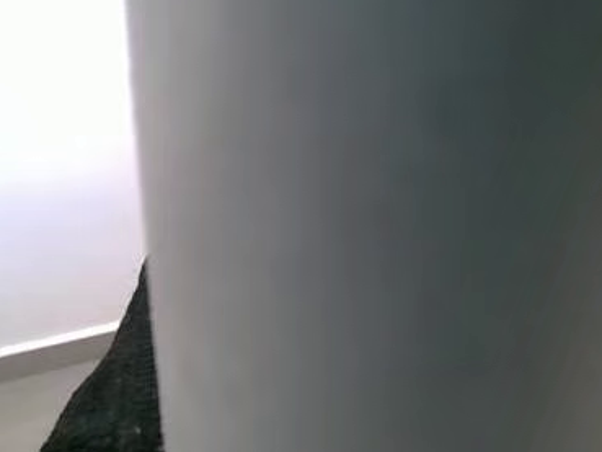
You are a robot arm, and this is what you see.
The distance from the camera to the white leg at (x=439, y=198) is 59 millimetres.
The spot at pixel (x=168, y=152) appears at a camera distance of 67 millimetres.
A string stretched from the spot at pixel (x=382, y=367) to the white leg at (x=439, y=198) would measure 17 millimetres.
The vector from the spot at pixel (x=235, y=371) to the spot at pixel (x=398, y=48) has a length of 34 millimetres.
